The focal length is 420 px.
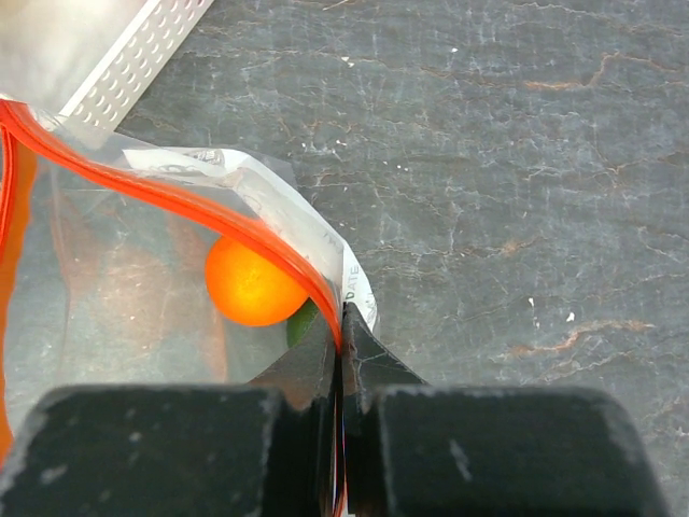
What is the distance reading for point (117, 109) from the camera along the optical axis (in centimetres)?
32.3

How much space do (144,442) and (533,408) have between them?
3.0 centimetres

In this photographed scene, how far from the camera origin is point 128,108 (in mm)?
338

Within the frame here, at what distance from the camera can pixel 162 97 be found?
35.2 cm

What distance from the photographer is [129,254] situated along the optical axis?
1.120 feet

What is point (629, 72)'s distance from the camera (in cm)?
44.7

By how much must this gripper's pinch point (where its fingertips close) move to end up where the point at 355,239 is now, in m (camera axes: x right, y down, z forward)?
(0.012, -0.035, 0.230)

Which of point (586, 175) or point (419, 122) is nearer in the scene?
point (419, 122)

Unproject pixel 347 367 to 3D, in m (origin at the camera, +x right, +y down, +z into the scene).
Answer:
(0.001, 0.023, 0.090)

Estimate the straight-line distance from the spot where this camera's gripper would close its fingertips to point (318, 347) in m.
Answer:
0.049

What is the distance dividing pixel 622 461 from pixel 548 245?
42.9cm

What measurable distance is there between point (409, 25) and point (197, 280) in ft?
1.013

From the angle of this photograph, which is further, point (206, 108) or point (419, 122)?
point (419, 122)

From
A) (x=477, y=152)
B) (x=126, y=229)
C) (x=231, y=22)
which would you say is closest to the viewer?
(x=126, y=229)

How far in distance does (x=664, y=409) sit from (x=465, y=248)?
27.9 cm

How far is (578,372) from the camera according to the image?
41.8 centimetres

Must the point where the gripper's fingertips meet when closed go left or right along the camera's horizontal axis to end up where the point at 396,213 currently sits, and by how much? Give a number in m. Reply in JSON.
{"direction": "right", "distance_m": 0.050}

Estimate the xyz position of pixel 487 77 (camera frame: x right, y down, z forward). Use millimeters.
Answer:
(141, -181, 413)

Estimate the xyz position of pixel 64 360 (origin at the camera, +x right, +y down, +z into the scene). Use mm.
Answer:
(-221, 79, 328)

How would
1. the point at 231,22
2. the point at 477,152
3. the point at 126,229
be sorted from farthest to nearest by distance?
the point at 477,152, the point at 231,22, the point at 126,229

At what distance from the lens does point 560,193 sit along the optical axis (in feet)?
1.389

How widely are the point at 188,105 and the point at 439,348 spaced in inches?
12.19

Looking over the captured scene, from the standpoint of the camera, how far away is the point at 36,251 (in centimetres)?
32.8

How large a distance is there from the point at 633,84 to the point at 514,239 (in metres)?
0.226

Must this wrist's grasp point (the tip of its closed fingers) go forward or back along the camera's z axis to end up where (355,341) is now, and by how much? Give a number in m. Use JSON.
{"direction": "back", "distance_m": 0.044}

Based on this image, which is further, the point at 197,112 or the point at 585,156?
the point at 585,156

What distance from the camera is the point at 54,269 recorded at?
330 millimetres
